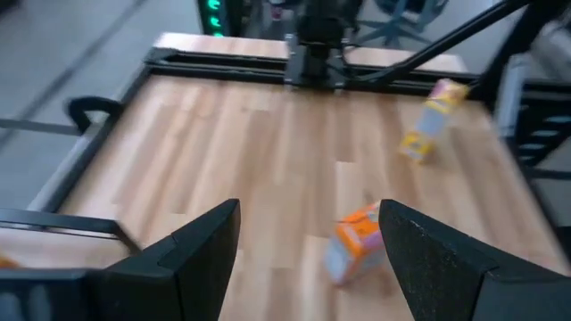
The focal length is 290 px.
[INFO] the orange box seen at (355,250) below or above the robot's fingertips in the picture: below
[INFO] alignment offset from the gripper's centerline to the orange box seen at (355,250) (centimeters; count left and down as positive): (-5.6, 12.0)
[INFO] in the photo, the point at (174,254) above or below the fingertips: below
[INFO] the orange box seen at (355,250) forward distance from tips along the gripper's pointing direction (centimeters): 13.9
